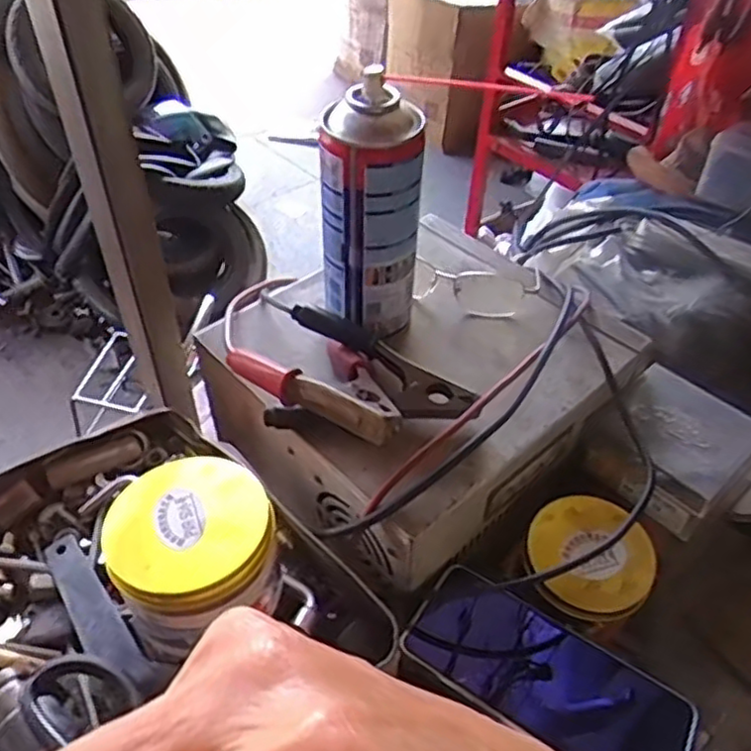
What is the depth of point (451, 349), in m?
0.473
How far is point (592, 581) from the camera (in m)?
0.432
